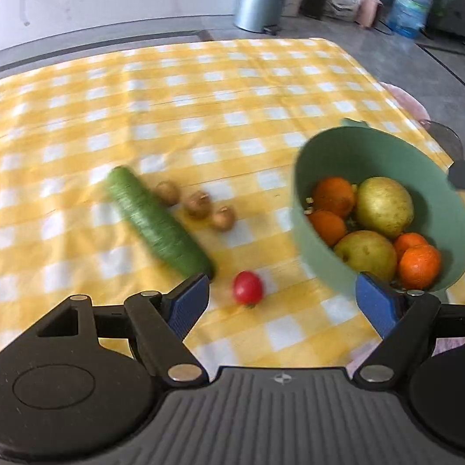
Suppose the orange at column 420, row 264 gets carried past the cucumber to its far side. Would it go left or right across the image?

left

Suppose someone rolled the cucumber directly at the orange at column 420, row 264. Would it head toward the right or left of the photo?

right

